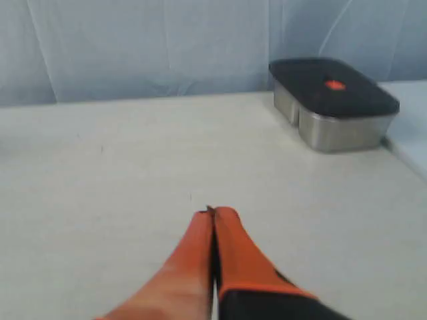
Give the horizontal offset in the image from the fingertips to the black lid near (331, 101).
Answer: right 18.3cm
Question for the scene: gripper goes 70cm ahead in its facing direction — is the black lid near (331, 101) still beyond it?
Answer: no
